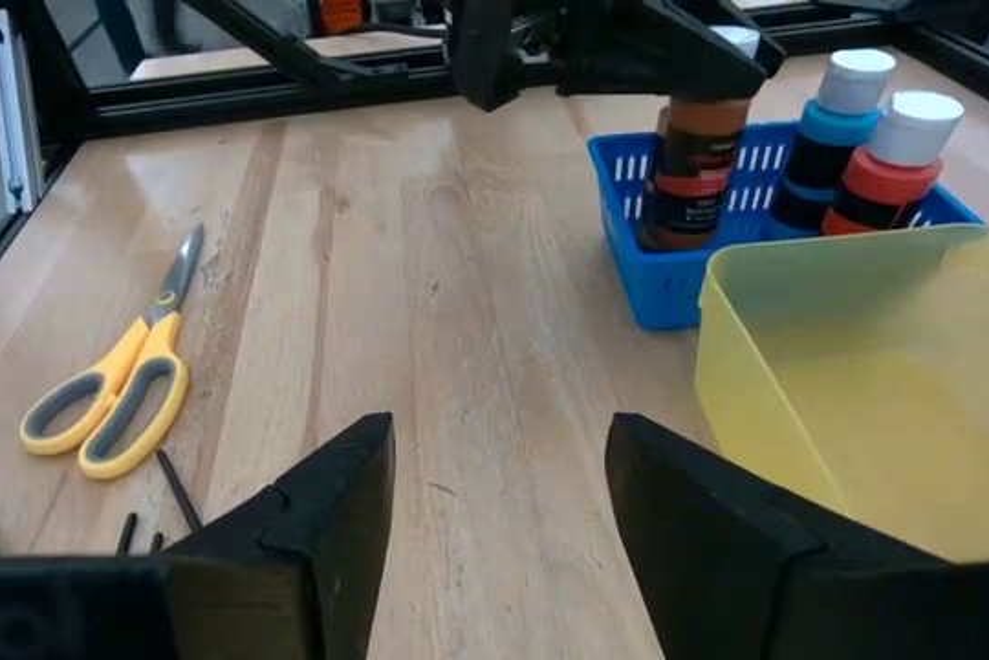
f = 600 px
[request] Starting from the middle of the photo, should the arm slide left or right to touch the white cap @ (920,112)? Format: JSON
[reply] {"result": "right"}
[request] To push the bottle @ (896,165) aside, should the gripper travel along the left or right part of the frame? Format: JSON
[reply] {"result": "right"}
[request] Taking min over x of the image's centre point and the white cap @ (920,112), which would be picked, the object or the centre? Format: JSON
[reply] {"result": "the centre"}
